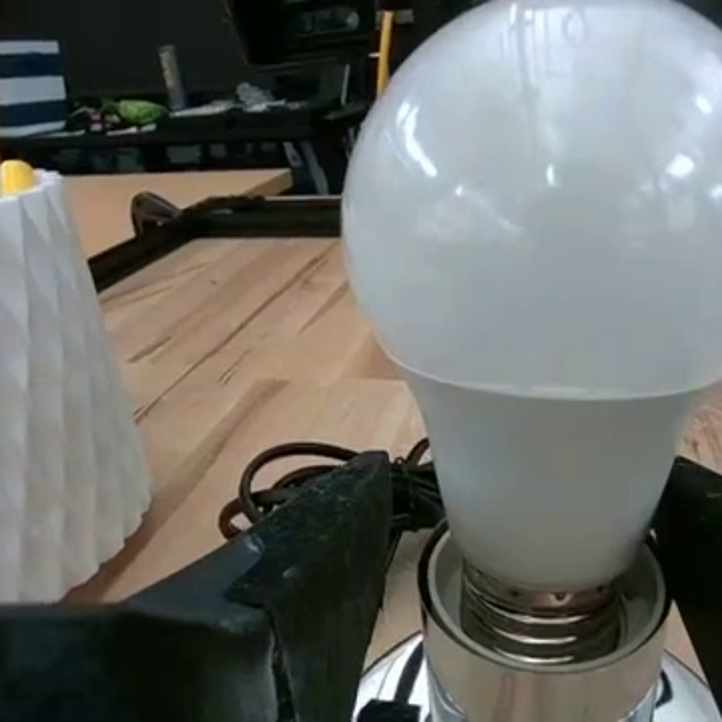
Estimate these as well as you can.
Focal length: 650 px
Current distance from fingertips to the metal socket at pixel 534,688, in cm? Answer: 3 cm
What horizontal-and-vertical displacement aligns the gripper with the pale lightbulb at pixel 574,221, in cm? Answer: right 0 cm and up 5 cm
